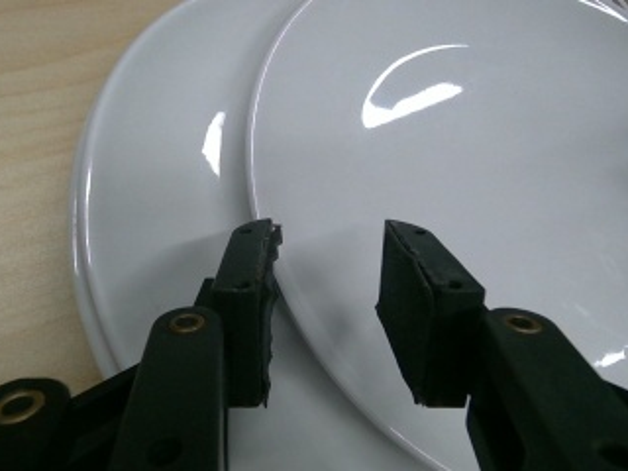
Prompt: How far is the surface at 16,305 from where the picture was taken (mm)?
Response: around 103 mm

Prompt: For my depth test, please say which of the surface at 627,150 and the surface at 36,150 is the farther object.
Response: the surface at 627,150

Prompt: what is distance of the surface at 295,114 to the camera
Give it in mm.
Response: around 127 mm

